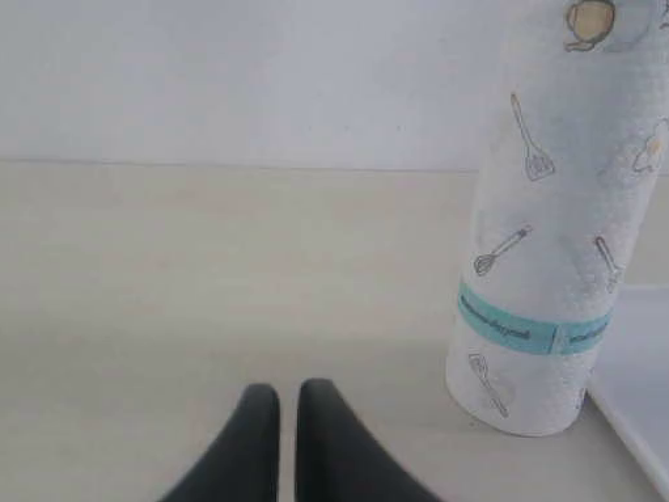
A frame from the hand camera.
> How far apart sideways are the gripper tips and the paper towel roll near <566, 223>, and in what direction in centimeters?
12.5 cm right
